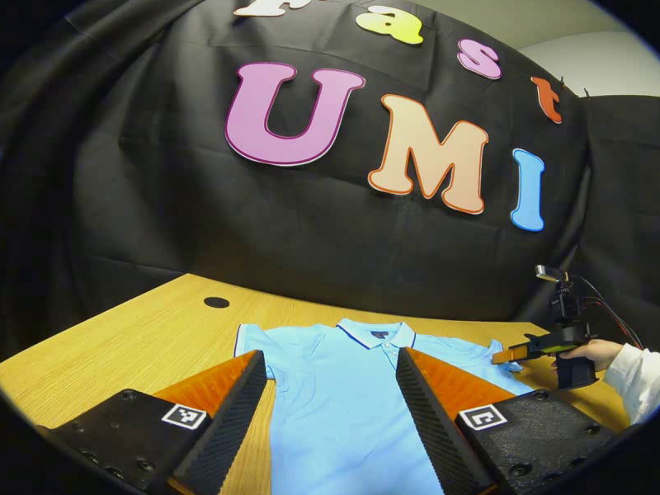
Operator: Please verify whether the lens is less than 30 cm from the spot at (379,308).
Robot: no
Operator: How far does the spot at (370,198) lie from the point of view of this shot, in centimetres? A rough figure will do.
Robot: 60 cm
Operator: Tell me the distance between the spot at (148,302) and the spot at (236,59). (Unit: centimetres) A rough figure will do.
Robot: 70 cm
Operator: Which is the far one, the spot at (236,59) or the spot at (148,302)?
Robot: the spot at (236,59)
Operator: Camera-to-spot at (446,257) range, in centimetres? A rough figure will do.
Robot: 64 cm
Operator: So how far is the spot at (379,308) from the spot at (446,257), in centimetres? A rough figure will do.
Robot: 24 cm
